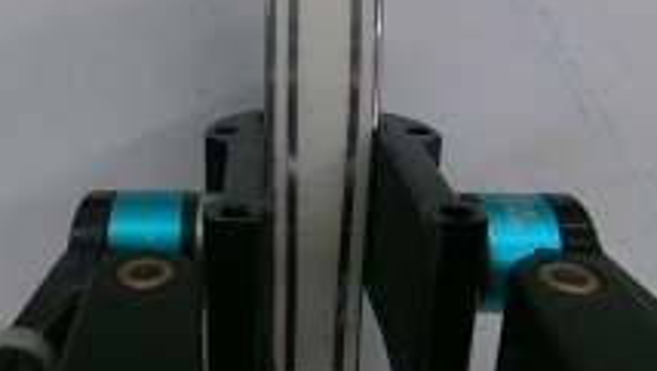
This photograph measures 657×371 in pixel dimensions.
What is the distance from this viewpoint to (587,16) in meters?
0.133

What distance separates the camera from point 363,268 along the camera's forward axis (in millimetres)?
91

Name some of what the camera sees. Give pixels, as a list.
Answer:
- white bangle (323,154)

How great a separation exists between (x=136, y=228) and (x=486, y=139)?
74 millimetres

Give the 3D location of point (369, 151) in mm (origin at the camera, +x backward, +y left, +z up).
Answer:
(-90, -5, 5)

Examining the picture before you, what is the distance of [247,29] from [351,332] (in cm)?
6.7

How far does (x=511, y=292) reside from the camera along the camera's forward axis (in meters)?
0.075

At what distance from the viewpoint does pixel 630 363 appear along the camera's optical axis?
6.1 centimetres

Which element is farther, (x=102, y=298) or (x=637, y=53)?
(x=637, y=53)

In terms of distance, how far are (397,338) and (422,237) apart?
0.015m

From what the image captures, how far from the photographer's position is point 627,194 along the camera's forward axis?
0.425 feet

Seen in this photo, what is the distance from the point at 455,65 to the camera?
0.131 meters

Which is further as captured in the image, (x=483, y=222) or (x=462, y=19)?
(x=462, y=19)

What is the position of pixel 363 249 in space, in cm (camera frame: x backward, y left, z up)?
(-9.1, -0.4, -0.8)

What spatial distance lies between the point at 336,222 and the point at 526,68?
0.062m

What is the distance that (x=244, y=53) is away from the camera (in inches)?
5.08

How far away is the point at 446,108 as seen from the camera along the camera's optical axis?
130 mm

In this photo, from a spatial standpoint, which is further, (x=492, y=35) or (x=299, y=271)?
(x=492, y=35)
